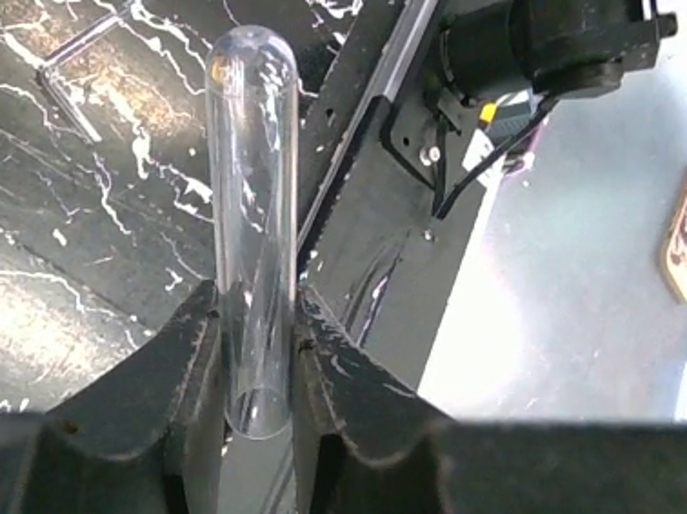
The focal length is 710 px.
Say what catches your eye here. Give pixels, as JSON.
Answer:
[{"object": "clear test tube", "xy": [249, 204]}, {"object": "bent thin clear tube", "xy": [91, 33]}]

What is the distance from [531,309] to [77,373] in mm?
363

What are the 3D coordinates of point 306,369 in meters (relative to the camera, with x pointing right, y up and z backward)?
(-0.005, -0.016, -0.100)

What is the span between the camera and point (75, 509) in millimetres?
47

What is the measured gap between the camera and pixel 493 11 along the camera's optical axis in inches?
18.40

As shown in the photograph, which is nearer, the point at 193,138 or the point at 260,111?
the point at 260,111

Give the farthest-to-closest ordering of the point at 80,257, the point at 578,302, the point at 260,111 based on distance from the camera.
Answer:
1. the point at 578,302
2. the point at 80,257
3. the point at 260,111

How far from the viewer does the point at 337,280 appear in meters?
0.436

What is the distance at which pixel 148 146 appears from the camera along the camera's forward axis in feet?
1.160

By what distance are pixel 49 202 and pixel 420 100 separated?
264 millimetres

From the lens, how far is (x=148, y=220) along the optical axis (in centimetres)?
35.2

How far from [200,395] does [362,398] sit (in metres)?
0.023

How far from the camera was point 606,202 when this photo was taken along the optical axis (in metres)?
0.655

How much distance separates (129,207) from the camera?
34.5cm

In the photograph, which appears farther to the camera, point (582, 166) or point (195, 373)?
point (582, 166)

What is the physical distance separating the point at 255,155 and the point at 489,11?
0.420 metres

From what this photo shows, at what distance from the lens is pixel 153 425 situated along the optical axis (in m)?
0.076

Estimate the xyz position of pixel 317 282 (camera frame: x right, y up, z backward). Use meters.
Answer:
(-0.017, -0.015, -0.425)
